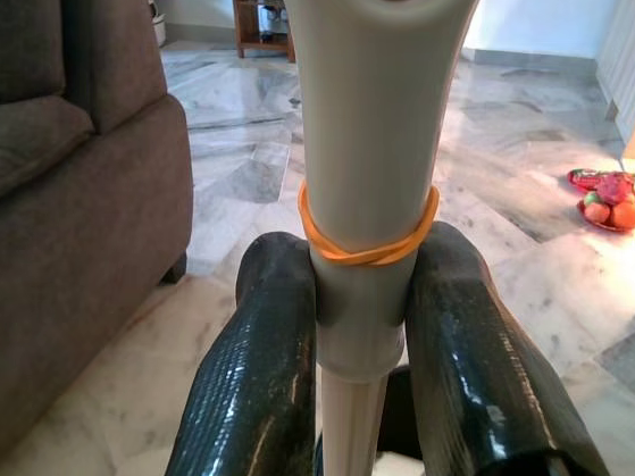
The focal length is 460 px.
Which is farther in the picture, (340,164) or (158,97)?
(158,97)

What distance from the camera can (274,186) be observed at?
150.1 centimetres

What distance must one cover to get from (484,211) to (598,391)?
0.612 m

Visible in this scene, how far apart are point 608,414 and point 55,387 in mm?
996

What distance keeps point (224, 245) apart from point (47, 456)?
1.992 feet

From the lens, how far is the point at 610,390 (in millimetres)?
898

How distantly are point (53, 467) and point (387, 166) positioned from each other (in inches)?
38.87

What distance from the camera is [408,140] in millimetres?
66

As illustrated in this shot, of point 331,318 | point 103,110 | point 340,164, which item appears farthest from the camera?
point 103,110

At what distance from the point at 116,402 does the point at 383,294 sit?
95.9 centimetres

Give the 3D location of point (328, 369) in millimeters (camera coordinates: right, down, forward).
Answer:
(3, 31, 108)

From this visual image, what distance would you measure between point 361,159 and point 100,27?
861 millimetres

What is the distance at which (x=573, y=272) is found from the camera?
116.3 centimetres

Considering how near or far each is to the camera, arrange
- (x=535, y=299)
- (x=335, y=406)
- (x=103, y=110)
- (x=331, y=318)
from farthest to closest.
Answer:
1. (x=535, y=299)
2. (x=103, y=110)
3. (x=335, y=406)
4. (x=331, y=318)

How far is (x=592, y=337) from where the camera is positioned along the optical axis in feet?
3.273

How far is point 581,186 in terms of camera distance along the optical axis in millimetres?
1435

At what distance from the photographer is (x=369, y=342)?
99 mm

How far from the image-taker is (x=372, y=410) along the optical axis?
125mm

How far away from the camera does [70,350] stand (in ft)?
2.623

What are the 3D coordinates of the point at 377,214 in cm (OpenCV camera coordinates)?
(0.9, -0.4, 7.2)

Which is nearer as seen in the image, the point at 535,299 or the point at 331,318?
the point at 331,318

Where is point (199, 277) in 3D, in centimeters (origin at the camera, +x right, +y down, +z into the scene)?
(-29.5, 9.9, 117.0)
